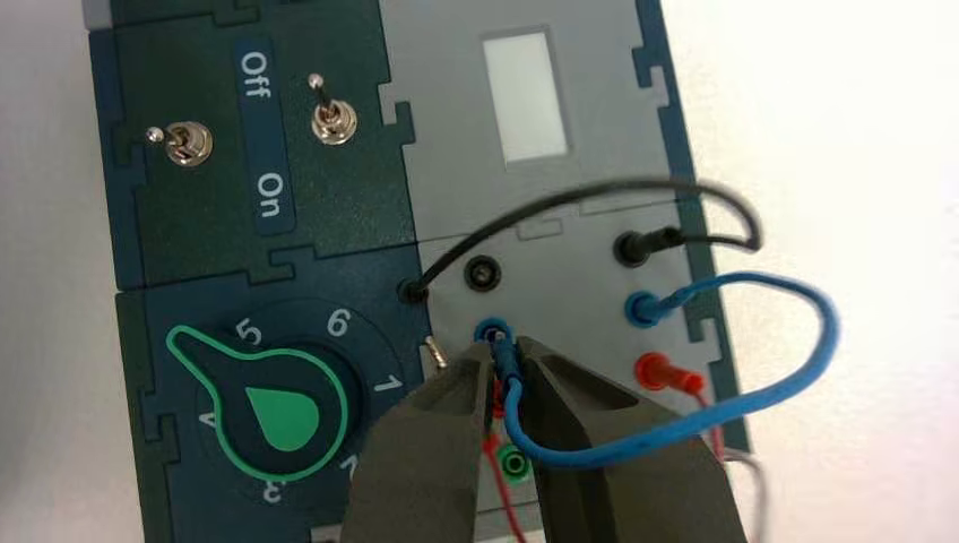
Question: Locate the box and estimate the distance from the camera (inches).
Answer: (567, 250), 7 in

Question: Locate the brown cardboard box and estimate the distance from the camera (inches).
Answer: can't see any brown cardboard box

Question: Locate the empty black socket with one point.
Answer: (482, 273)

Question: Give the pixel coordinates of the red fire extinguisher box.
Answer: no red fire extinguisher box in this image

